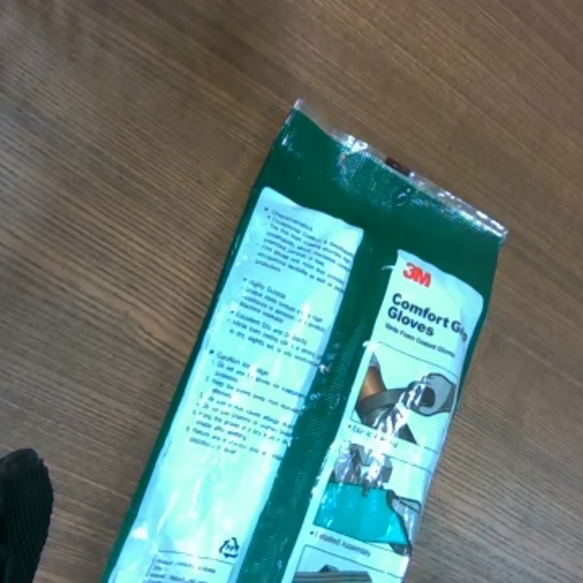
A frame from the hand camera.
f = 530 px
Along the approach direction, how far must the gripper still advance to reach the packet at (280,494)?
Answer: 9.0 centimetres
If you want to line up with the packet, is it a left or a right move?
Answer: Left
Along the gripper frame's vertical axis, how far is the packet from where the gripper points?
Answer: Down 10.1 centimetres
